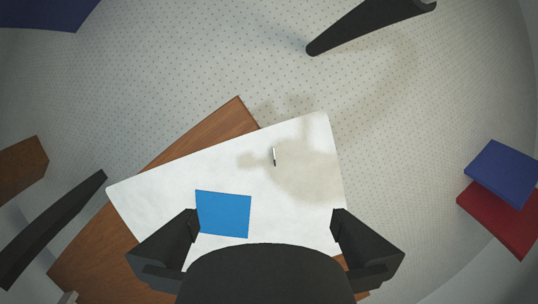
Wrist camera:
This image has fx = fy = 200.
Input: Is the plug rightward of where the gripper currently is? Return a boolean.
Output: True
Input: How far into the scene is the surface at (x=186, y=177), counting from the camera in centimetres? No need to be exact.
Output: Its depth is about 35 centimetres.
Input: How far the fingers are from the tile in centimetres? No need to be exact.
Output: That's about 27 centimetres.
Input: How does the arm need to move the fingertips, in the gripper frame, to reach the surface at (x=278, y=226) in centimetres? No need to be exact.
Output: Shift 3 centimetres right, 19 centimetres down and 22 centimetres forward.
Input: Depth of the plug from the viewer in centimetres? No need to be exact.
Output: About 33 centimetres from the camera.
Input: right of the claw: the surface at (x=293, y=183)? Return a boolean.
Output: True
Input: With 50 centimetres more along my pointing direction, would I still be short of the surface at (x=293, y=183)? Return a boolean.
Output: False
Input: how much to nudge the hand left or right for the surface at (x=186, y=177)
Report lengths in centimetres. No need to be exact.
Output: That's 14 centimetres left.
